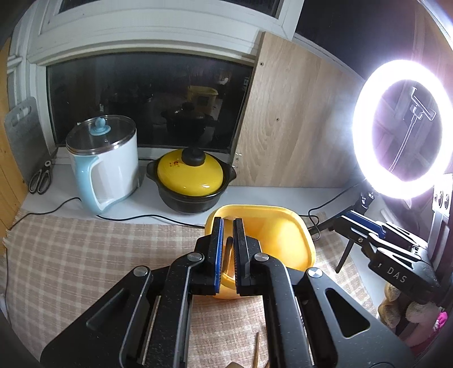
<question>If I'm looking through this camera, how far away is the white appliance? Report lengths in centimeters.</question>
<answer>25.2cm</answer>
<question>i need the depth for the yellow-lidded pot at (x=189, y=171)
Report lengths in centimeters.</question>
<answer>33.6cm</answer>
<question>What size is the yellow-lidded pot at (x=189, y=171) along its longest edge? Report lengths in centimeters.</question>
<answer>14.3cm</answer>
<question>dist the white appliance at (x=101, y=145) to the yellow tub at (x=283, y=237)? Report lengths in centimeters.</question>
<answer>35.2cm</answer>
